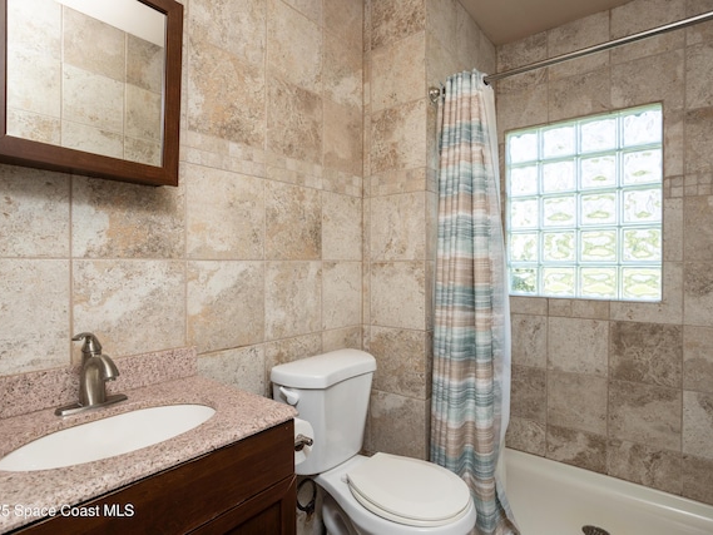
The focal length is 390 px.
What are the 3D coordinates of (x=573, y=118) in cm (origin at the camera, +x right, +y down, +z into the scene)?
(114, -78, 204)

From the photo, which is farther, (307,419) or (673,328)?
(673,328)

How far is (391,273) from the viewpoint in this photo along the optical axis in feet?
6.04

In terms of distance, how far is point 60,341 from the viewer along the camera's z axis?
102 cm

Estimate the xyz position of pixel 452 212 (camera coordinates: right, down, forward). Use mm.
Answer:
(424, -241, 1705)

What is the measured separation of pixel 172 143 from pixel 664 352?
218 centimetres

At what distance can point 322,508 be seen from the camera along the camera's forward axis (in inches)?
62.2

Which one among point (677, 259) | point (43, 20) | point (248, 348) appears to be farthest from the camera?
point (677, 259)

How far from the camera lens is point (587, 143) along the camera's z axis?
2.04 m

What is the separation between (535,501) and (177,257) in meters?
1.99

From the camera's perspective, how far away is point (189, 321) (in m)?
1.27

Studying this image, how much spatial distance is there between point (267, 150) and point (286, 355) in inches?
31.6

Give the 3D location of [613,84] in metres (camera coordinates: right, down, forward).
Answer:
(1.28, -0.91, 1.93)

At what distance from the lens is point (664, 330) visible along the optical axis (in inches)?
69.9

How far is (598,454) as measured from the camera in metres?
1.93

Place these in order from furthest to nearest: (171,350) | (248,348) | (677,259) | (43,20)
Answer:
(677,259) → (248,348) → (171,350) → (43,20)

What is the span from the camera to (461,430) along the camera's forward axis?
5.51 ft

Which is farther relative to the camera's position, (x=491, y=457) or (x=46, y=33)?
(x=491, y=457)

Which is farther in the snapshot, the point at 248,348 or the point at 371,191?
the point at 371,191

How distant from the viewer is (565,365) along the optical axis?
6.66 feet

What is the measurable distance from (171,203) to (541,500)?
212 cm

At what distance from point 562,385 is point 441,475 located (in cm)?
103

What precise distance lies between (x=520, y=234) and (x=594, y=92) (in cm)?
81
